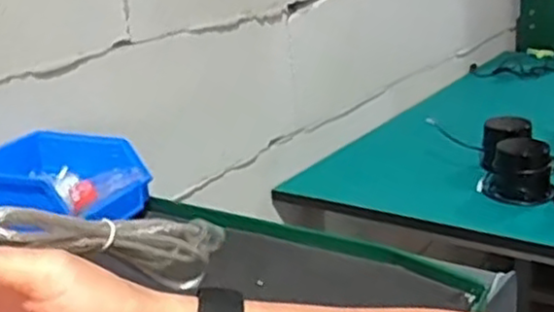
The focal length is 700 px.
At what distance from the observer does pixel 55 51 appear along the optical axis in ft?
2.448

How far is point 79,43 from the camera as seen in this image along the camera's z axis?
767 millimetres

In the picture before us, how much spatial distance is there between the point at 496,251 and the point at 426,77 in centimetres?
65.1

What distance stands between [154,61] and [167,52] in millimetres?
25

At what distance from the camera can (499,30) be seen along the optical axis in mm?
1738

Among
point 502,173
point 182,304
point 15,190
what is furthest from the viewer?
point 502,173

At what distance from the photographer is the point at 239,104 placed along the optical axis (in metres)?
1.000

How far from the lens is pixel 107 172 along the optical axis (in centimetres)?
67.5

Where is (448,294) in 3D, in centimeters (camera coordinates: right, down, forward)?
(12.0, 9.7, 48.4)

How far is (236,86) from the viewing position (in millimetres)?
990

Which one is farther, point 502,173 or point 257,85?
point 257,85

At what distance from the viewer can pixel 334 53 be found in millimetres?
1442

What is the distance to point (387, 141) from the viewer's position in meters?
1.161

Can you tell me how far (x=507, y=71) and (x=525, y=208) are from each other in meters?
0.752

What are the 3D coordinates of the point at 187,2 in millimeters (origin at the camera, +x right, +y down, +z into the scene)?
(-175, -302, 1367)

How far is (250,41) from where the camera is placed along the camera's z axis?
986mm

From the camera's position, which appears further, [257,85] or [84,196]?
[257,85]

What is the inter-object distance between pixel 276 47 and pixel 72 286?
0.749m

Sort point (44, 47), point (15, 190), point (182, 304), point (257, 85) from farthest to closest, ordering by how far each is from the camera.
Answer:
point (257, 85), point (44, 47), point (15, 190), point (182, 304)

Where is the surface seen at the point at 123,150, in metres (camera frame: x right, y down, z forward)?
(-0.146, -0.006, 0.676)

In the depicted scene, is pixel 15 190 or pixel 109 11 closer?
pixel 15 190

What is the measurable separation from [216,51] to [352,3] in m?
0.477

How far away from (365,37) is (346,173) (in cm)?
46.4
